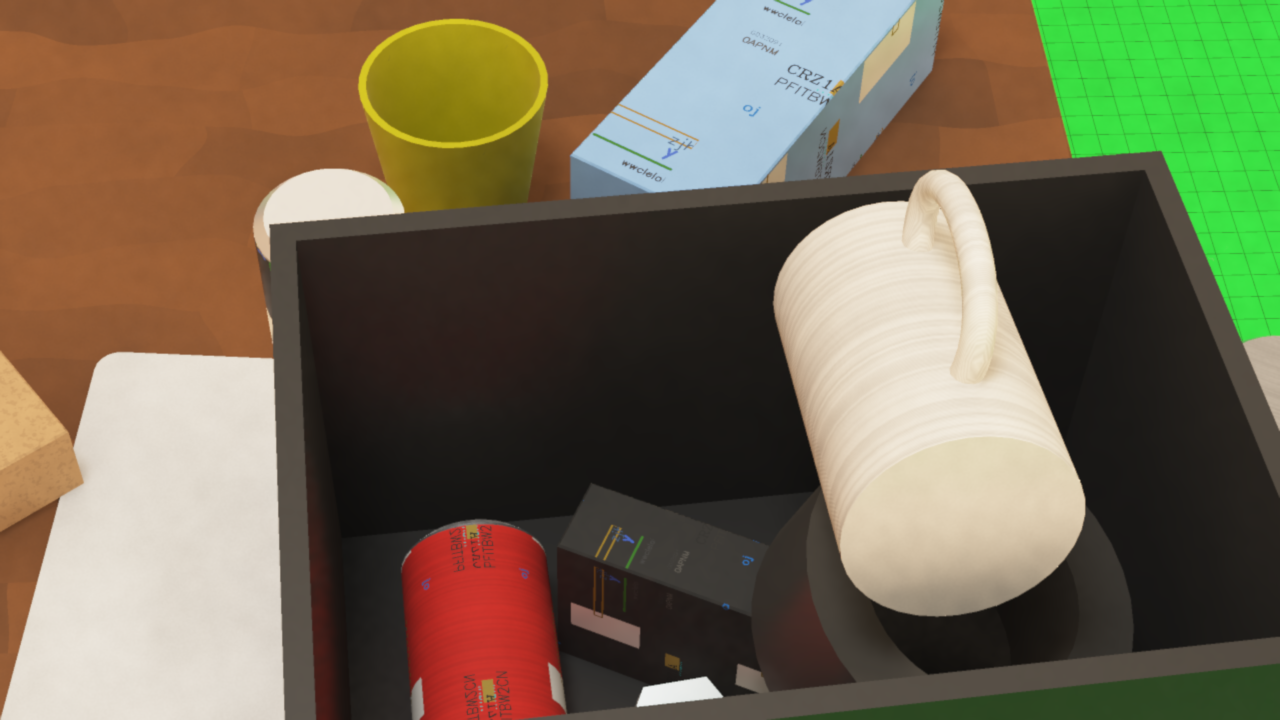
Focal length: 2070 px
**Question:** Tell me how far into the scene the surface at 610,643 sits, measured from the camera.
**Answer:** 0.746 m

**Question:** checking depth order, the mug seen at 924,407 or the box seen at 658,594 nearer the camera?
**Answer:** the mug

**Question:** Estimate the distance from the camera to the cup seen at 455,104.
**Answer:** 0.897 m

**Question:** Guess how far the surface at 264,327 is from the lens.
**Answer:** 0.868 m

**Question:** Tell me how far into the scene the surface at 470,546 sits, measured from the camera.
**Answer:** 0.730 m

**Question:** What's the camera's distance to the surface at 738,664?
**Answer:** 0.722 m

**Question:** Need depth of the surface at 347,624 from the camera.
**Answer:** 0.771 m

